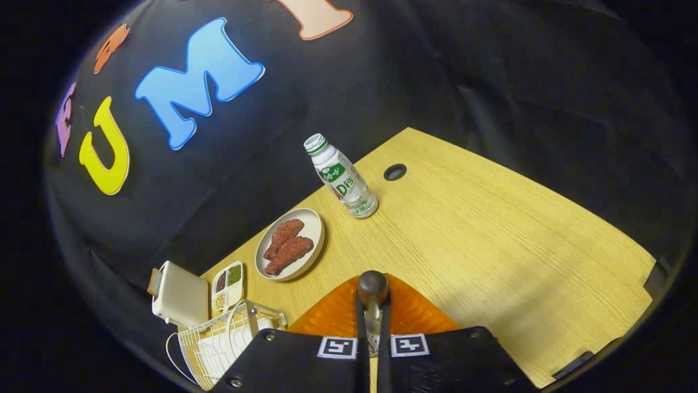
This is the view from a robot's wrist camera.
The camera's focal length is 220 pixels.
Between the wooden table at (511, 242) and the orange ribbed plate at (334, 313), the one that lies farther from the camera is the wooden table.
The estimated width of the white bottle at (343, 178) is 6.0 centimetres.
